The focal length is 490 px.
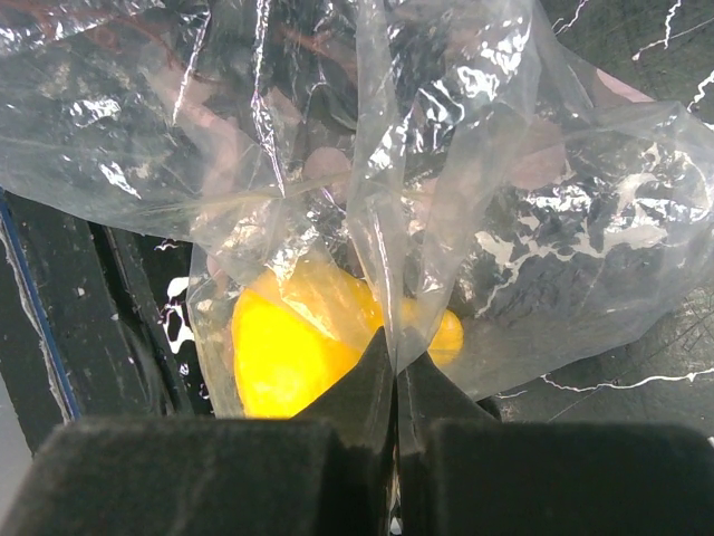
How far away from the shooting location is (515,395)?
199mm

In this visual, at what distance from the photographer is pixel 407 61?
0.17m

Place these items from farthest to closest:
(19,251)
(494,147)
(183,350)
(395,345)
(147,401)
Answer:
(19,251), (147,401), (183,350), (494,147), (395,345)

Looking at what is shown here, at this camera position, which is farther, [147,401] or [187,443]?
[147,401]

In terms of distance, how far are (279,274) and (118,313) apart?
17.5cm

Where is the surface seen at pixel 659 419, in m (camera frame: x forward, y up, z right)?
(0.176, -0.059, 0.118)

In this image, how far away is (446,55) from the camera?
170 millimetres

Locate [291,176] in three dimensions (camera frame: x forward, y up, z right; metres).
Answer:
(0.189, 0.035, -0.024)

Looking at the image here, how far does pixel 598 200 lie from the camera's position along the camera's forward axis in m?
0.17

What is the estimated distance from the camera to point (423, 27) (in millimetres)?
173

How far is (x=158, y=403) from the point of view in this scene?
0.30 meters

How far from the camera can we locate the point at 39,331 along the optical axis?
32.3 centimetres

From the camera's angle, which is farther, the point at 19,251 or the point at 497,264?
the point at 19,251

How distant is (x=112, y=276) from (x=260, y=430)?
0.30m

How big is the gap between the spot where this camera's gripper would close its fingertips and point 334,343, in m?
0.02

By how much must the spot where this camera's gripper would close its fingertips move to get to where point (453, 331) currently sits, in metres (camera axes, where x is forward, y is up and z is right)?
(0.037, -0.004, 0.025)

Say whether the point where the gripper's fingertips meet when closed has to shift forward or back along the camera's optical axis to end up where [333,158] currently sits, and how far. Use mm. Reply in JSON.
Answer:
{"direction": "forward", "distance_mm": 40}

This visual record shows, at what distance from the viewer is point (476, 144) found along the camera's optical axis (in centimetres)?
16.5

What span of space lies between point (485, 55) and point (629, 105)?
0.06 m

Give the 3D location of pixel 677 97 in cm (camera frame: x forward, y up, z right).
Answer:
(15.8, 6.0, 11.2)

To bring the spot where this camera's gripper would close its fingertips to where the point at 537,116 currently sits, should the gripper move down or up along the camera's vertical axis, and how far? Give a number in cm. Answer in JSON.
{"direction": "up", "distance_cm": 7.5}

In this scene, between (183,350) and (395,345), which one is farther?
(183,350)

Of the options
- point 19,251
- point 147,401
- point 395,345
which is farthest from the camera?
point 19,251

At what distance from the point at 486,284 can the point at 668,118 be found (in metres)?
0.09

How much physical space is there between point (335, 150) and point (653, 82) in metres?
0.12

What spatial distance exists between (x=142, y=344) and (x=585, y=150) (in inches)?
10.20

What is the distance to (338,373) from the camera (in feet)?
0.52
